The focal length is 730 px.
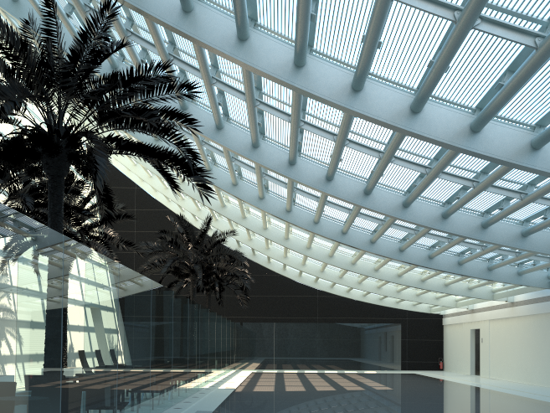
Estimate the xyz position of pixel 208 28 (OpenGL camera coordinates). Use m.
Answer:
(-1.02, 2.67, -11.71)

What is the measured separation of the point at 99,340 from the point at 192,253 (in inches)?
1283

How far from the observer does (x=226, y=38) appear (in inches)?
460

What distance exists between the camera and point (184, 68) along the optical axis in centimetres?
1493

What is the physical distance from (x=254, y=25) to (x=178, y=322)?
8112 mm

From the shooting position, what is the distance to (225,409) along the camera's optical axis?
16121 mm

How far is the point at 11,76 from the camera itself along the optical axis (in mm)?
10739

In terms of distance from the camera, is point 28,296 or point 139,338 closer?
point 28,296

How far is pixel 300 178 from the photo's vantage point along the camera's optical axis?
17.5m

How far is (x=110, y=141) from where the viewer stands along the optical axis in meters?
12.1

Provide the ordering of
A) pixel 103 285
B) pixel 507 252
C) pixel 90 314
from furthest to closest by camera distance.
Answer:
1. pixel 507 252
2. pixel 103 285
3. pixel 90 314

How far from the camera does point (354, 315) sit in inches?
1633

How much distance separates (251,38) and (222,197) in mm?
16664

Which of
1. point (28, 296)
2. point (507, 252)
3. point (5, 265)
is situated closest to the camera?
point (5, 265)

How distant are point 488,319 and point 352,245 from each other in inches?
476

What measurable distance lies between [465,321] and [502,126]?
26484 mm

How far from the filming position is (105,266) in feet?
33.3

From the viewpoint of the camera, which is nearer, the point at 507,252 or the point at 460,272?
the point at 507,252

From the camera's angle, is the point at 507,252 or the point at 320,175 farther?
the point at 507,252

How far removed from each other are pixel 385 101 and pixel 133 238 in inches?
1283

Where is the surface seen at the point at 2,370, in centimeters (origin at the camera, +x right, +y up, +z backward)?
(-240, -143, -628)

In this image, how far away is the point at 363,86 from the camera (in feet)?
37.6

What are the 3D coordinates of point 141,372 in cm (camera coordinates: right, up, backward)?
(-236, -292, -1267)
